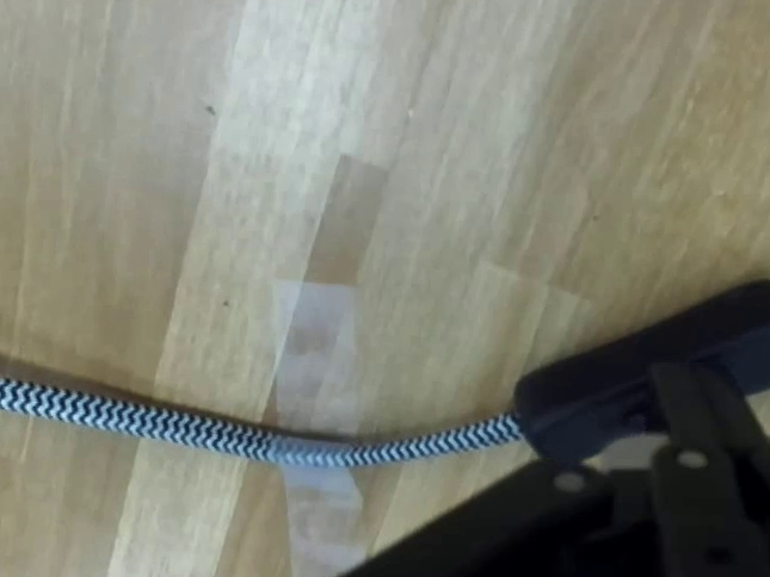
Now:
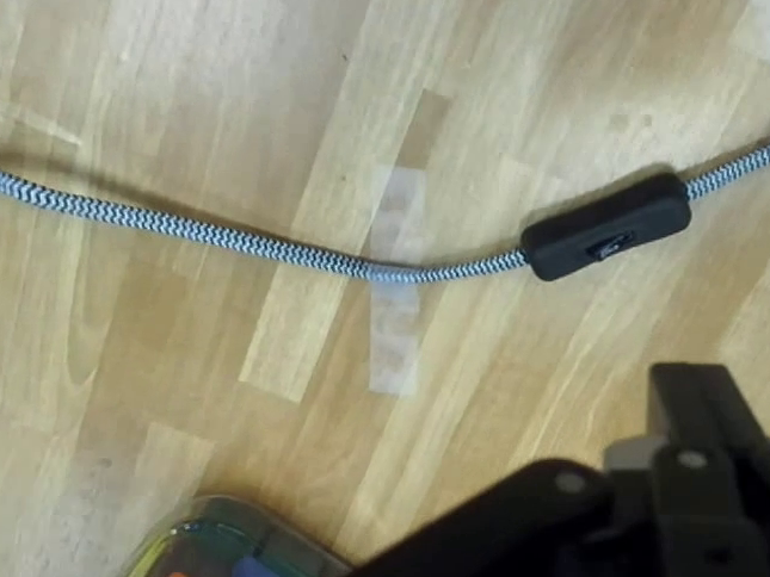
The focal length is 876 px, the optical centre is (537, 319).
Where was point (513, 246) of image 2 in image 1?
[503, 406]
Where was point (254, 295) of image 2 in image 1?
[110, 484]
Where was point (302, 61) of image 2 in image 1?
[144, 118]
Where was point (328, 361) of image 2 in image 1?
out of view
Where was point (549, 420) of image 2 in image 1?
out of view
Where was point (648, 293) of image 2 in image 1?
hidden
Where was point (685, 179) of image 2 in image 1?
out of view
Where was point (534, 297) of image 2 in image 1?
hidden
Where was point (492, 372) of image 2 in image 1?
out of view
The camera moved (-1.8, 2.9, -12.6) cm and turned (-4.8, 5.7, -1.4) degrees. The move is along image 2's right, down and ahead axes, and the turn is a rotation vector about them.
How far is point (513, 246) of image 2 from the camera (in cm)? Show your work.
Same point in image 1: (503, 406)
Lens distortion: small
Corrected for the turn = (503, 406) rotated by (4.8, -5.7, 1.4) degrees = (414, 331)
Disparity in x = 414 - 513 = -99 px
Pixels from centre = 414 - 537 = -123 px
Depth = (focal length * move right - pixels from centre * move ahead) / disparity = (876 * (-1.8) - (-123) * (-12.6)) / (-99) = (-1576.8 - 1549.8) / (-99) = -3126.6 / (-99) = 31.6 cm
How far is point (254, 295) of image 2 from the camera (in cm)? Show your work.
Same point in image 1: (110, 484)
Lens distortion: small
Corrected for the turn = (110, 484) rotated by (4.8, -5.7, 1.4) degrees = (-1, 404)
Disparity in x = -1 - 254 = -255 px
Pixels from centre = -1 - 537 = -538 px
Depth = (focal length * move right - pixels from centre * move ahead) / disparity = (876 * (-1.8) - (-538) * (-12.6)) / (-255) = (-1576.8 - 6778.8) / (-255) = -8355.6 / (-255) = 32.8 cm
